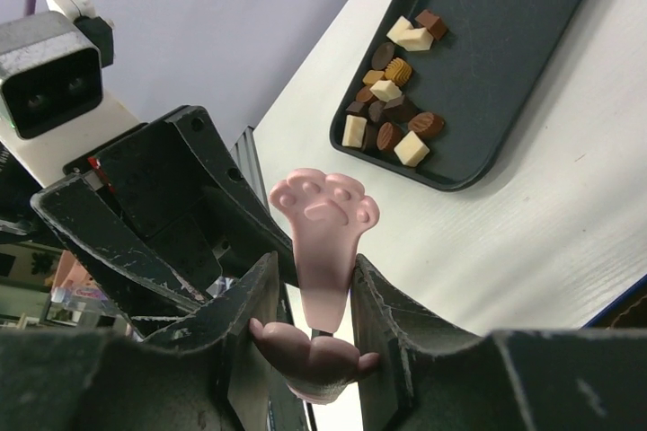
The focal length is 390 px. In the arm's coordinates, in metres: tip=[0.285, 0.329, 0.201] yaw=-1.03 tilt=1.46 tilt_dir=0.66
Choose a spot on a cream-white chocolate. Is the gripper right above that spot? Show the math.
Cream-white chocolate: at (411, 150)
Going straight down, the gripper lands at: (525, 336)
Gap right in the image: about -0.054 m
Gap up in the image: about 0.185 m
Image right, in the arm's axes = (cos(yaw), sin(yaw)) = (cos(-1.03), sin(-1.03)) = (0.515, -0.857)
Image up, in the arm's axes = (-sin(yaw), cos(yaw)) = (0.857, 0.515)
Move = gap right * image right + gap up * image up = -0.054 * (0.515, -0.857) + 0.185 * (0.857, 0.515) = (0.131, 0.142) m
Target = tip + move = (0.285, 0.329) + (0.131, 0.142) = (0.416, 0.471) m
Length of the move = sqrt(0.131^2 + 0.142^2) = 0.193 m
Lined up (within 0.02 m)? 0.193 >= 0.02, so no
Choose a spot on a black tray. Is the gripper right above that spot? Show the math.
Black tray: at (477, 72)
Going straight down, the gripper lands at: (525, 336)
Gap right in the image: about 0.021 m (as if seen from straight overhead; perspective puts the point's pixel left of the landing spot)
Gap up in the image: about 0.241 m
Image right, in the arm's axes = (cos(yaw), sin(yaw)) = (cos(-1.03), sin(-1.03)) = (0.515, -0.857)
Image up, in the arm's axes = (-sin(yaw), cos(yaw)) = (0.857, 0.515)
Move = gap right * image right + gap up * image up = 0.021 * (0.515, -0.857) + 0.241 * (0.857, 0.515) = (0.217, 0.106) m
Target = tip + move = (0.285, 0.329) + (0.217, 0.106) = (0.502, 0.435) m
Length of the move = sqrt(0.217^2 + 0.106^2) = 0.242 m
Lined up (within 0.02 m)? 0.242 >= 0.02, so no
